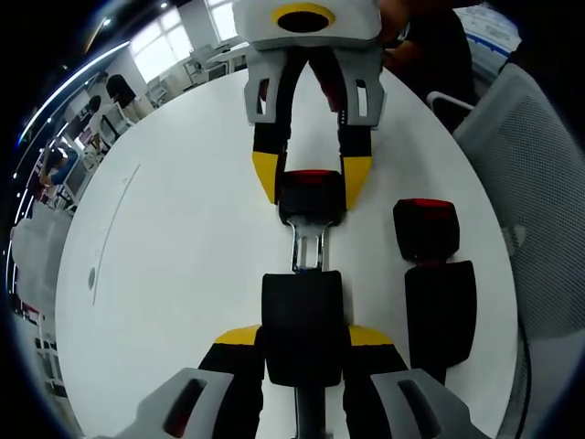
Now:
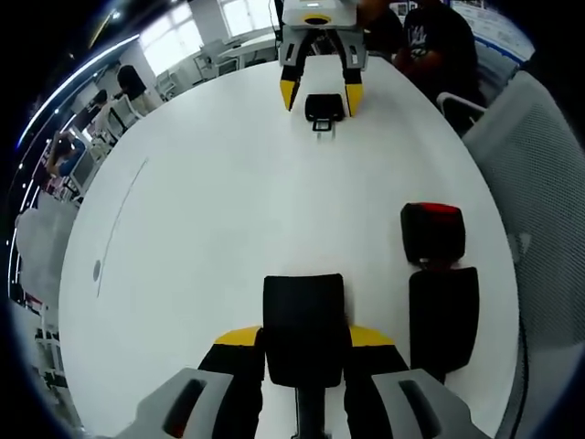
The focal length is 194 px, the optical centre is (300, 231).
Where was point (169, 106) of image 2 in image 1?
[160, 113]
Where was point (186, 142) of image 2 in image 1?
[177, 148]
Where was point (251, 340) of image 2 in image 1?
[251, 339]
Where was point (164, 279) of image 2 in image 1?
[160, 285]
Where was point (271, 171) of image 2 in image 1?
hidden
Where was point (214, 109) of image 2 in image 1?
[205, 114]
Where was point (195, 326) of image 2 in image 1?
[193, 332]
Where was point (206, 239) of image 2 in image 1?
[200, 243]
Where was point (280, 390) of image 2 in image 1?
[279, 390]
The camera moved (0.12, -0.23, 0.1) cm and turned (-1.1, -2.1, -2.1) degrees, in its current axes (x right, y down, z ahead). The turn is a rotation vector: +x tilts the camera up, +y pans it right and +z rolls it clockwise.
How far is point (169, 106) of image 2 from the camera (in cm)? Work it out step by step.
Match in image 1: (160, 113)
Lens distortion: too large to triangulate
Depth ≈ 46.7 cm
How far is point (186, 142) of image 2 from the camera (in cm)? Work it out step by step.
Match in image 1: (177, 148)
Lens distortion: too large to triangulate
Depth ≈ 27.0 cm
